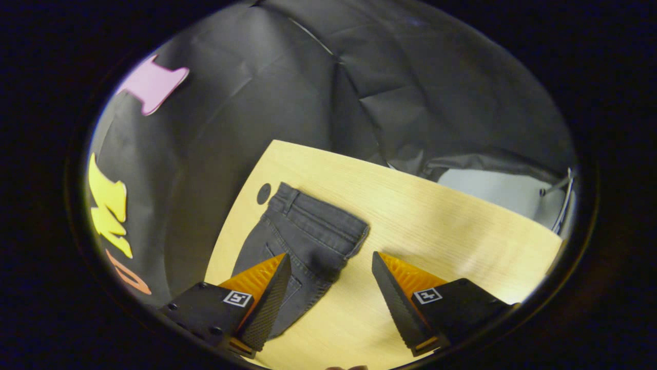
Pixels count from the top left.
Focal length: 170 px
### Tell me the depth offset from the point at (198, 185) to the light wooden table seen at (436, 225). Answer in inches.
-9.6

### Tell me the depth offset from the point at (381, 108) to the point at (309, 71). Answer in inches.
-6.2

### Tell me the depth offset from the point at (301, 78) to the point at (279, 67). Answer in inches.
-2.3

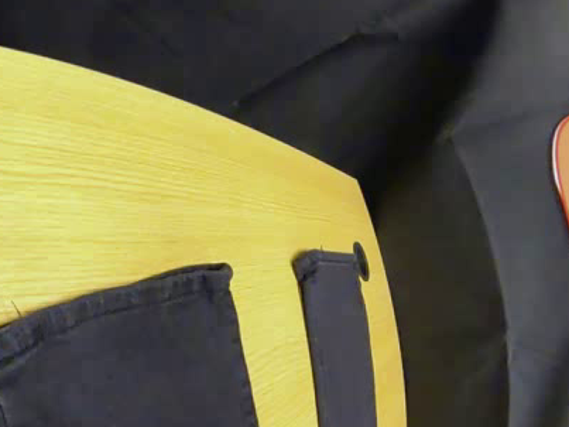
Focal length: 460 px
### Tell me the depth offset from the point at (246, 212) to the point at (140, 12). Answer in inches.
11.4

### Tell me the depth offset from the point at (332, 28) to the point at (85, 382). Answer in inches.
-19.2

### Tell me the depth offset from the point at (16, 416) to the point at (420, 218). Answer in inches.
22.4

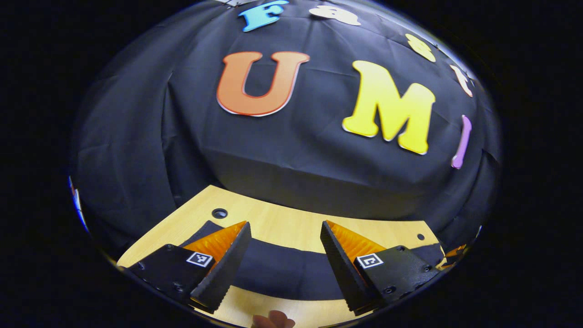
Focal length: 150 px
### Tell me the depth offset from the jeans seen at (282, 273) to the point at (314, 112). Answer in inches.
4.9

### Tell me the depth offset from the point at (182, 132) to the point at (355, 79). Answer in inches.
-4.8

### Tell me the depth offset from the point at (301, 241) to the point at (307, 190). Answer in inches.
4.7

